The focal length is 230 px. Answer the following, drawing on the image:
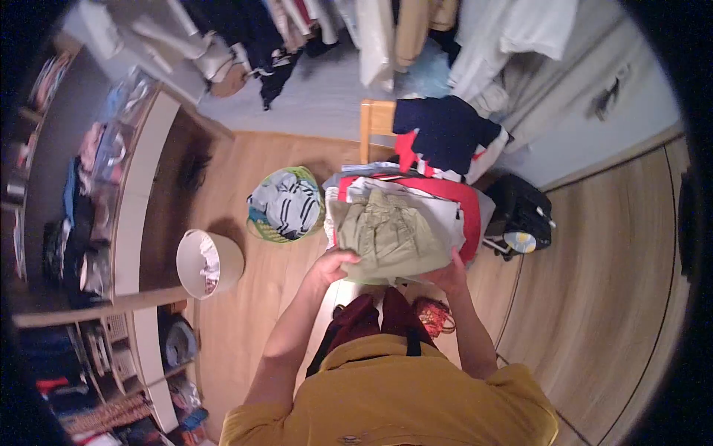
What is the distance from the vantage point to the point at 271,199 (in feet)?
3.790

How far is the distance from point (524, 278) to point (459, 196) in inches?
33.21

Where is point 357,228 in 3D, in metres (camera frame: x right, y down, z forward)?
(0.018, 0.010, 0.482)

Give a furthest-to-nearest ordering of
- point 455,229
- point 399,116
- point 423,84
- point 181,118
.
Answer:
point 181,118 > point 423,84 > point 455,229 > point 399,116

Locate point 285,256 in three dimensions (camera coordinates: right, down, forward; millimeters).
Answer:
(-384, 193, 1330)

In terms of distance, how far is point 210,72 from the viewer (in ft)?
2.747

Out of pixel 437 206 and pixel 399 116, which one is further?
pixel 437 206

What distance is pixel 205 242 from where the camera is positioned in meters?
1.213

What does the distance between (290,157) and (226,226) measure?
64.4 cm

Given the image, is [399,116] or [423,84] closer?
[399,116]

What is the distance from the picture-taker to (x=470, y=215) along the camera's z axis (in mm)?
642

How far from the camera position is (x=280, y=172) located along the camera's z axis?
1.120 m

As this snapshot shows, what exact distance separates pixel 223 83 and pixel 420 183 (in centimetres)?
112.5

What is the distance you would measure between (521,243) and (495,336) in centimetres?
73.0

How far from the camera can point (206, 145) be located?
128.8 centimetres

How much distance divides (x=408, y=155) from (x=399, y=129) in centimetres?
12.5

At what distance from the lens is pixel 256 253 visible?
135.2cm

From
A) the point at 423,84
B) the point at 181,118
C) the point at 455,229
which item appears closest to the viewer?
the point at 455,229

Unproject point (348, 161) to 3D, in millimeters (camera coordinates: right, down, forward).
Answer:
(-6, -380, 1337)

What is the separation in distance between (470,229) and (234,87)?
126.4 cm

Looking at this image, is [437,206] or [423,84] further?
[423,84]

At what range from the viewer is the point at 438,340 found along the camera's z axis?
114.1 cm

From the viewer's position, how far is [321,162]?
1346mm
